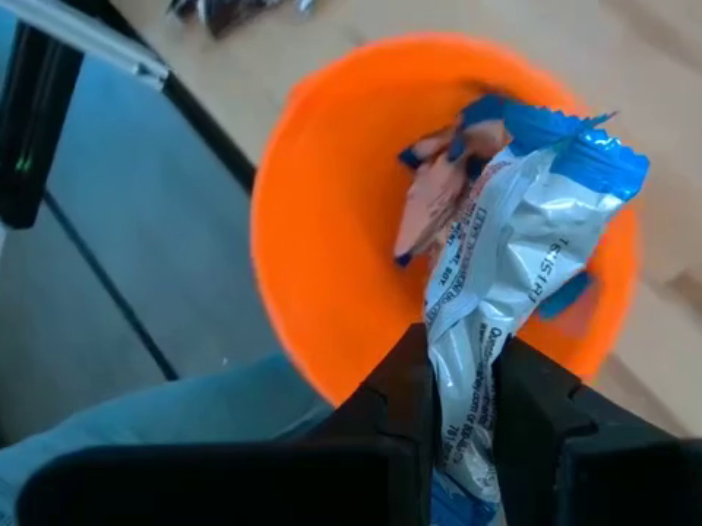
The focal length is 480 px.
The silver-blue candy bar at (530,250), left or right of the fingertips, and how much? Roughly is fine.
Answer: 1 centimetre right
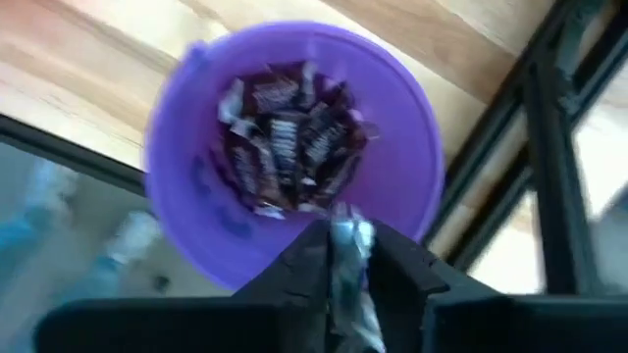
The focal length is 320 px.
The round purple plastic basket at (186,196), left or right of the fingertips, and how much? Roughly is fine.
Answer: 9 centimetres left
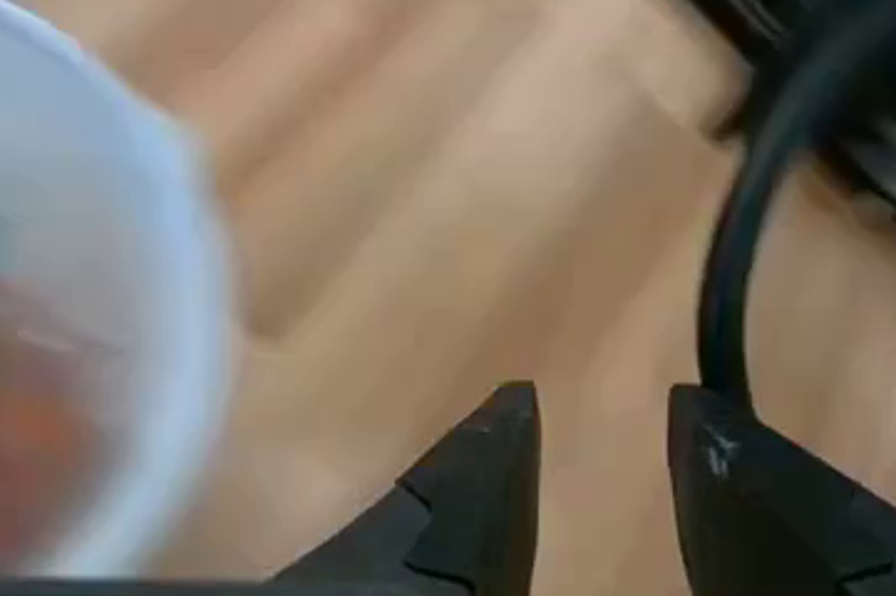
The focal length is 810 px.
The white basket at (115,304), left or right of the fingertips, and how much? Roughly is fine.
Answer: 12 centimetres left
